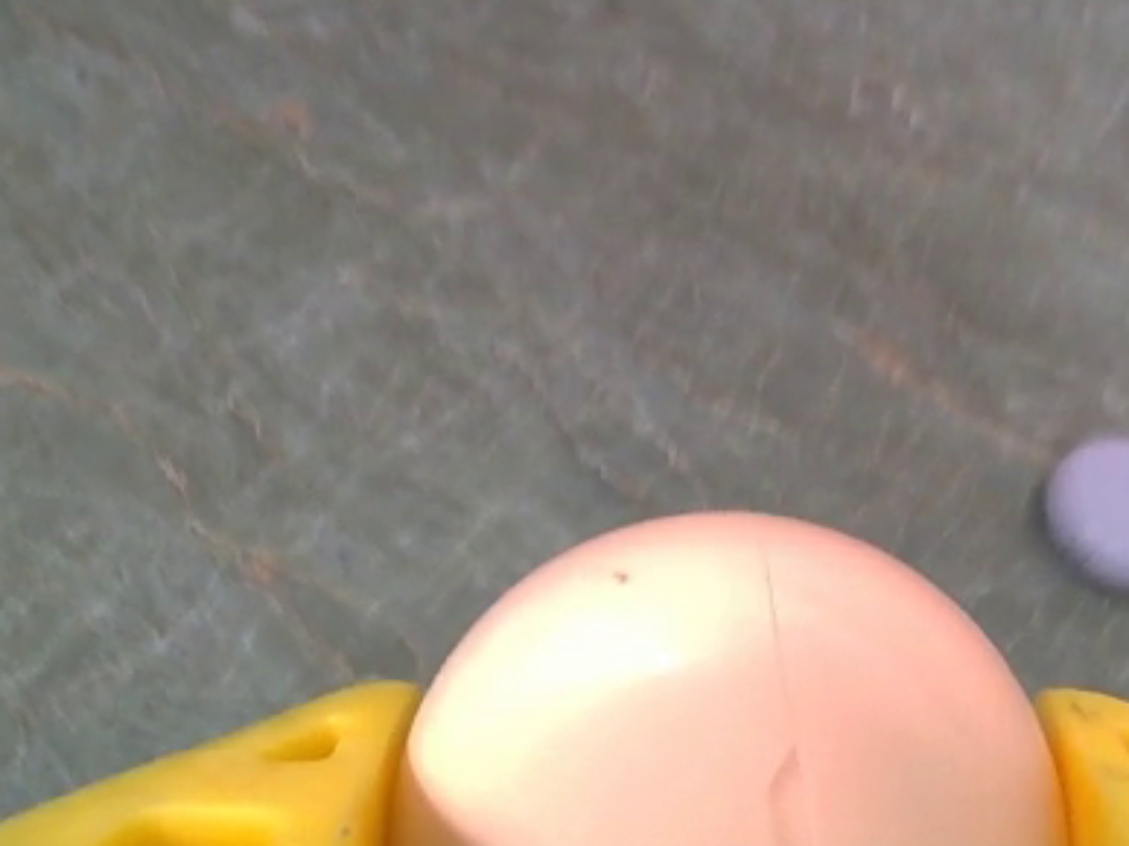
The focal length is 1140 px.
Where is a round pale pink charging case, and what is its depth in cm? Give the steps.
Pixel: (730, 780)
Endpoints: (404, 771), (1054, 771)
Size in pixels = 1054 − 404 = 650 px
Actual size ≈ 4.5 cm
Depth = focal length × actual size / size in pixels = 1140 × 4.5 / 650 = 7.9 cm
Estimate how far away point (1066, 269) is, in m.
0.433
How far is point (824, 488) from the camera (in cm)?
36.5
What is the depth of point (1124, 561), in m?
0.345
